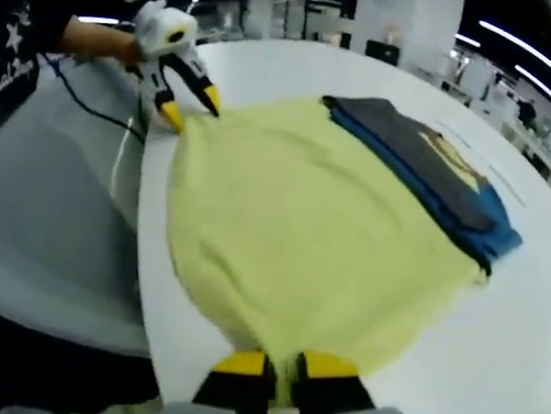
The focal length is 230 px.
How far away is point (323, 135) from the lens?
26.8cm

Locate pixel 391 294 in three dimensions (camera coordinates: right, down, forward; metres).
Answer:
(0.077, 0.056, 0.131)

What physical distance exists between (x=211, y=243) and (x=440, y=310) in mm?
174

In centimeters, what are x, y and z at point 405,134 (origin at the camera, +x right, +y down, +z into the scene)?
(18.3, -11.1, 28.3)

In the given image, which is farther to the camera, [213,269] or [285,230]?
[285,230]

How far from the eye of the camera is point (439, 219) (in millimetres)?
187

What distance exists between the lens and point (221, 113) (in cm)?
32.2

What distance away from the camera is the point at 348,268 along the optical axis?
147 millimetres

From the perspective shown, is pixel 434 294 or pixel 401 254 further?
pixel 401 254

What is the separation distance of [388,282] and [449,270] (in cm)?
6.4

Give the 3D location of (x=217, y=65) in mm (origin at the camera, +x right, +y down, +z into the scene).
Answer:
(-187, -475, 642)

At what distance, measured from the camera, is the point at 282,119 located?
29.9 centimetres

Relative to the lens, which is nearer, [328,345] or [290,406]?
[290,406]

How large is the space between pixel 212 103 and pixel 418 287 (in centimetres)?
32.3

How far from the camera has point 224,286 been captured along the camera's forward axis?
0.449 ft

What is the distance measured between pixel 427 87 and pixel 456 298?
3.276 feet

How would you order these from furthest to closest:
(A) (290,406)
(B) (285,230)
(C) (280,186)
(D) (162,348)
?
1. (C) (280,186)
2. (B) (285,230)
3. (D) (162,348)
4. (A) (290,406)

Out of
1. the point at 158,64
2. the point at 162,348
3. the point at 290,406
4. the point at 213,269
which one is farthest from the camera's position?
the point at 158,64

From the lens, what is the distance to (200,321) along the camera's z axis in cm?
12.3

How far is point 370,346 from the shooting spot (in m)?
0.109

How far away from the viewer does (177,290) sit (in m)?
0.137

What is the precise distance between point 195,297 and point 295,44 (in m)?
1.422

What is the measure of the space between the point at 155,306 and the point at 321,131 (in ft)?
0.842
